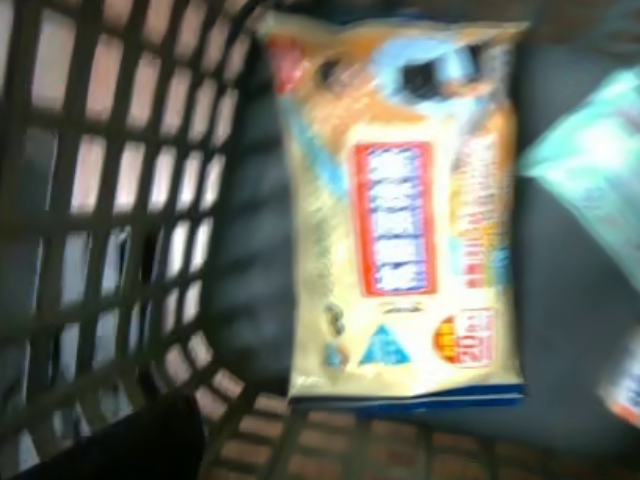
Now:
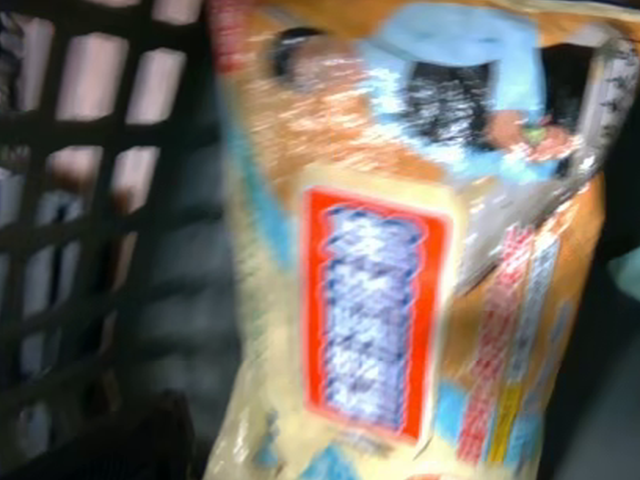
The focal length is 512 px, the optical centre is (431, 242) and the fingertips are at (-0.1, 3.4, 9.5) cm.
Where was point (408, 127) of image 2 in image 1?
[401, 98]
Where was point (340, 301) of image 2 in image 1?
[379, 208]
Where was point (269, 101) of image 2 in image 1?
[319, 102]
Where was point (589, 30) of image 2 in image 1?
[480, 35]
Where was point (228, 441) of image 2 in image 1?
[303, 357]
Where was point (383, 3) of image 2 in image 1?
[373, 38]
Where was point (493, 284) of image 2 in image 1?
[464, 170]
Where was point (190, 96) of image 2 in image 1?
[239, 125]
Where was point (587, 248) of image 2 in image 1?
[511, 139]
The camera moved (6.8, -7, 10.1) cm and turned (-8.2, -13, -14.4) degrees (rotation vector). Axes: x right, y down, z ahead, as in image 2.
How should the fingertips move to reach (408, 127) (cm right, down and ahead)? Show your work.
In image 1: (401, 98)
Lens distortion: small
Corrected for the turn = (401, 98) rotated by (8.2, 13, 14.4) degrees = (568, 23)
Parallax in x = 568 - 408 = 160 px
Pixels from centre = 568 - 431 = 137 px
Depth = (focal length * move right - pixels from centre * move ahead) / parallax = (512 * 6.8 - 137 * 10.1) / 160 = (3481.6 - 1383.7) / 160 = 2097.9 / 160 = 13.1 cm
Right of the camera = (x - centre x) * depth / focal length = (408 - 431) * 13.1 / 512 = -0.6 cm
Down from the camera = (y - centre y) * depth / focal length = (127 - 242) * 13.1 / 512 = -2.9 cm
From the fingertips = (right, down, depth) - fingertips = (-0.6, -2.9, 13.1) - (-0.1, 3.4, 9.5) = (-0.5, -6.3, 3.6) cm
Would closing now pinch that exact spot? no
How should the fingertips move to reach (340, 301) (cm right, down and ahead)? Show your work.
In image 1: (379, 208)
Lens distortion: small
Corrected for the turn = (379, 208) rotated by (8.2, 13, 14.4) degrees = (515, 136)
Parallax in x = 515 - 340 = 175 px
Pixels from centre = 515 - 431 = 84 px
Depth = (focal length * move right - pixels from centre * move ahead) / parallax = (512 * 6.8 - 84 * 10.1) / 175 = (3481.6 - 848.4) / 175 = 2633.2 / 175 = 15.0 cm
Right of the camera = (x - centre x) * depth / focal length = (340 - 431) * 15.0 / 512 = -2.7 cm
Down from the camera = (y - centre y) * depth / focal length = (301 - 242) * 15.0 / 512 = 1.7 cm
From the fingertips = (right, down, depth) - fingertips = (-2.7, 1.7, 15.0) - (-0.1, 3.4, 9.5) = (-2.6, -1.7, 5.5) cm
Would closing now pinch that exact spot? no
